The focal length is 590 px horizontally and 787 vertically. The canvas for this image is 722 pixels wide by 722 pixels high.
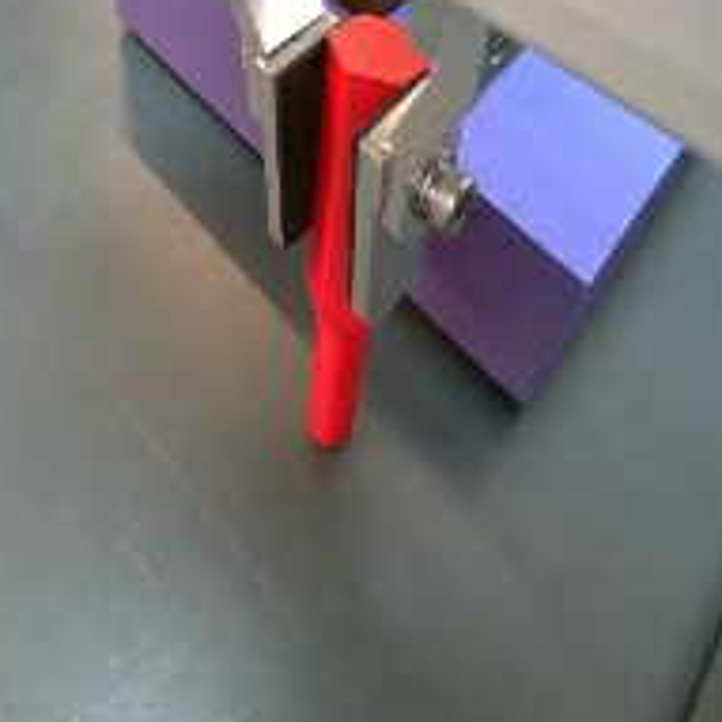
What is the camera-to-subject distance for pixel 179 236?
8.82 inches

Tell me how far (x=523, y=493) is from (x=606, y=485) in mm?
29

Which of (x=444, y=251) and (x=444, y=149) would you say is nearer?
(x=444, y=149)

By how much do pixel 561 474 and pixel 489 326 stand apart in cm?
4.4

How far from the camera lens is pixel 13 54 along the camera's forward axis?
25.8 centimetres

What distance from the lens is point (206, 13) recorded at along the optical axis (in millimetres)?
225

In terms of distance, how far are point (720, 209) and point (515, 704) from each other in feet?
0.644

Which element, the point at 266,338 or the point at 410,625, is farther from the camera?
the point at 266,338

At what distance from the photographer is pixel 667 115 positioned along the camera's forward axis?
0.210 ft

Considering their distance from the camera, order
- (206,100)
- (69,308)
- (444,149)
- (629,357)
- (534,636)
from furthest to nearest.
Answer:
(206,100)
(629,357)
(69,308)
(534,636)
(444,149)

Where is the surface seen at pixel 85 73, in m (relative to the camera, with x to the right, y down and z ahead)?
(-0.126, -0.098, 0.258)

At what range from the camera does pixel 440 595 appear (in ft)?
0.584

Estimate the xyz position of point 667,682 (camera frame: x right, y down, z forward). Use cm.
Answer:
(8.8, 7.0, 17.7)

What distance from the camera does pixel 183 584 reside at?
6.62 inches

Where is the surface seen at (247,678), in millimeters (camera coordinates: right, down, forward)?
(-31, 66, 160)

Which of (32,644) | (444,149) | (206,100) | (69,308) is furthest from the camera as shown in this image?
(206,100)

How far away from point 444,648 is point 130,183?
177mm

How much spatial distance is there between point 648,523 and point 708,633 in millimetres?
28

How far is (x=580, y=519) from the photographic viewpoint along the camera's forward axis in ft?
0.642

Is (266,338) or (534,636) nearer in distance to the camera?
(534,636)

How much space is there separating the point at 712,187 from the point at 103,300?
0.865 ft

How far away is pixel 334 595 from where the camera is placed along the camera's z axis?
17.3 cm

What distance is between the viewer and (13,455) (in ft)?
0.580
